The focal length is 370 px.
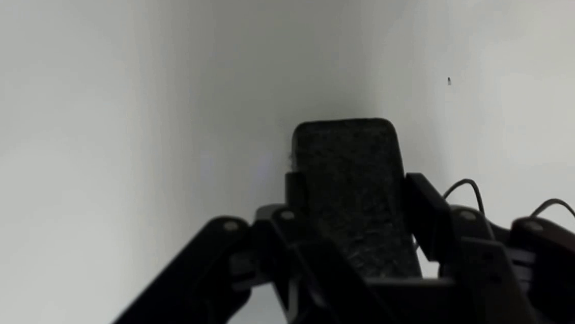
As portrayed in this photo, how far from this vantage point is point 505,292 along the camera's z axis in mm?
84

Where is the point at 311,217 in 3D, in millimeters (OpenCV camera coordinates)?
(10, 23, 156)

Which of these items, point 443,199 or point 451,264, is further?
point 443,199

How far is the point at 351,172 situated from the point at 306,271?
0.268 feet

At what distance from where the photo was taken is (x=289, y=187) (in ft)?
0.481

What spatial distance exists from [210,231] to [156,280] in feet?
0.077

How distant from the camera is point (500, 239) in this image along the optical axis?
12.2cm

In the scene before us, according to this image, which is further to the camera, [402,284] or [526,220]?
[526,220]

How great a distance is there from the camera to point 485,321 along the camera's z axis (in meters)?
0.074

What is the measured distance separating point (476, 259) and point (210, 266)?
0.068 meters

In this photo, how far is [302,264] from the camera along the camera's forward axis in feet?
0.309

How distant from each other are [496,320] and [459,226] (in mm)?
48

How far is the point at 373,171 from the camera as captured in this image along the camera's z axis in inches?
6.58

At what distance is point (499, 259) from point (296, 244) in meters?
0.052

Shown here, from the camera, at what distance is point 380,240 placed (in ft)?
0.501

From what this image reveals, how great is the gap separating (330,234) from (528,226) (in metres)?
0.068

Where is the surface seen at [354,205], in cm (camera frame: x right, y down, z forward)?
(2.9, 1.8, 15.9)

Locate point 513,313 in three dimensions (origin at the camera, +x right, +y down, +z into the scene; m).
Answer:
(0.045, 0.030, 0.076)

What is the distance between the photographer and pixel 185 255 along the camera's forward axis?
103 millimetres

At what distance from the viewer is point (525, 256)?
0.115 m
